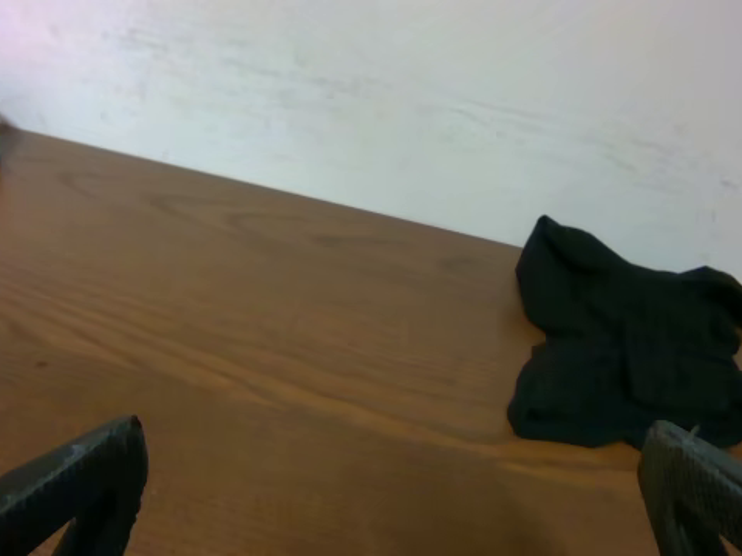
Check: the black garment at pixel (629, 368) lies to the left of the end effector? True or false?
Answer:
False.
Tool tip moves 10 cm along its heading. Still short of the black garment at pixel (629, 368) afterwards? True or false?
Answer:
True.
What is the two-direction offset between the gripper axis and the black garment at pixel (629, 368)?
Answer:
18.0 cm right; 15.3 cm down.
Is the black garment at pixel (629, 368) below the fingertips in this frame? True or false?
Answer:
False.
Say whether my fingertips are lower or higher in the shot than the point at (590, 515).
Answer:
Higher.
